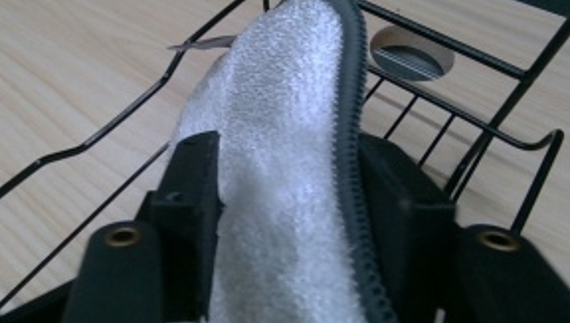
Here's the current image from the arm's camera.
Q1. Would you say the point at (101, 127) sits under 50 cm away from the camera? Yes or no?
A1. Yes

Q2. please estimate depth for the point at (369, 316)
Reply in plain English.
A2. Seen from the camera, the point at (369, 316) lies at a depth of 7.6 cm.

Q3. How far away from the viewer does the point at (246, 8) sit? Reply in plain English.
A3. The scene depth at the point at (246, 8) is 28.0 cm.

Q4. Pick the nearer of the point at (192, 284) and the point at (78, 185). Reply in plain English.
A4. Of the point at (192, 284) and the point at (78, 185), the one in front from the camera's view is the point at (192, 284).

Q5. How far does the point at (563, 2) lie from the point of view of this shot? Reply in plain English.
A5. The scene depth at the point at (563, 2) is 130.1 cm.

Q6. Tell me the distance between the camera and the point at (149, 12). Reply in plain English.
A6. By my estimate, the point at (149, 12) is 27.6 cm from the camera.

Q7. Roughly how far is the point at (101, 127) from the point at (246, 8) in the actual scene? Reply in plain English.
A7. The 3D distance between the point at (101, 127) and the point at (246, 8) comes to 12.4 cm.

